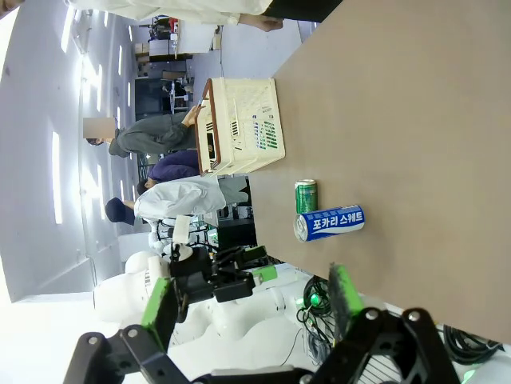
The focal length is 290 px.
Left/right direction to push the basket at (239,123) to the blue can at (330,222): right.
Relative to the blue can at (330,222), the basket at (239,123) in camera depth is farther.
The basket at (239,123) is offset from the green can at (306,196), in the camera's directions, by 16.4 cm to the left, 20.4 cm up and 12.3 cm forward.
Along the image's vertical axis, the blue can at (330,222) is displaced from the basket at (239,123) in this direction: down.
